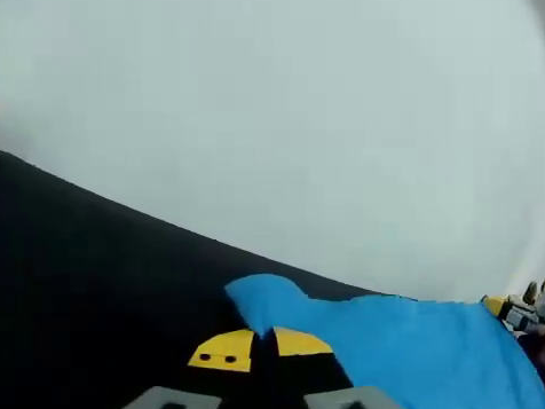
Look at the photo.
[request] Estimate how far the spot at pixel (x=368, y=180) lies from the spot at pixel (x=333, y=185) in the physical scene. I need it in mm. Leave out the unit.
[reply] 43
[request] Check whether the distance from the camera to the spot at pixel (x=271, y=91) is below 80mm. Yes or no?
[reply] No.
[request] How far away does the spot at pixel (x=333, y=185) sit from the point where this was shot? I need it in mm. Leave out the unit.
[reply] 243
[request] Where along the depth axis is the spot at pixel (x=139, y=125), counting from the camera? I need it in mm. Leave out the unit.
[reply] 179
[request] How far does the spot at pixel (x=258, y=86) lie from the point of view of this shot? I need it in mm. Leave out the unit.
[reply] 193
